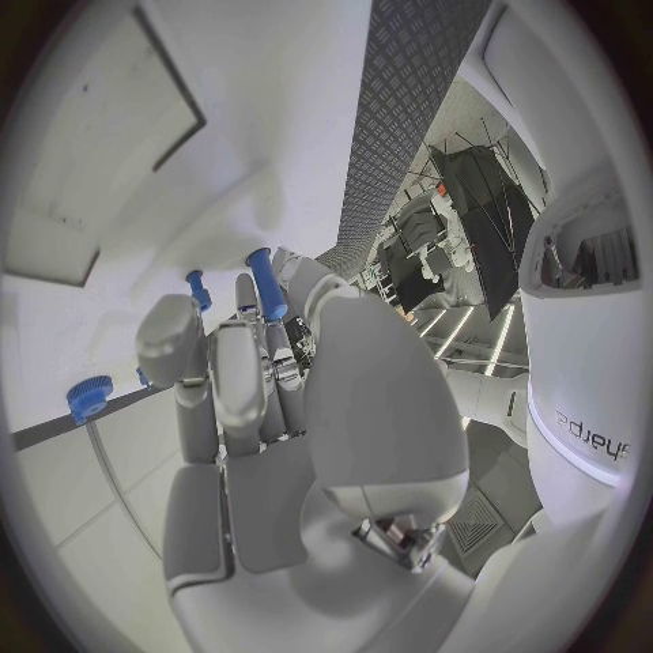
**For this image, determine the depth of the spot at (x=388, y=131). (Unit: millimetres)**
94 mm.

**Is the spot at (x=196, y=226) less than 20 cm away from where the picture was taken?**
Yes.

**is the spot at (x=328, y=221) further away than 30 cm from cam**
No.

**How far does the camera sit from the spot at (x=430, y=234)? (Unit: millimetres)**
1487 mm.

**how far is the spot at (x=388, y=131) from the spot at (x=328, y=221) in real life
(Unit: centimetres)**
9.0 cm.

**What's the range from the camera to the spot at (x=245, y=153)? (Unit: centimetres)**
6.3 cm.

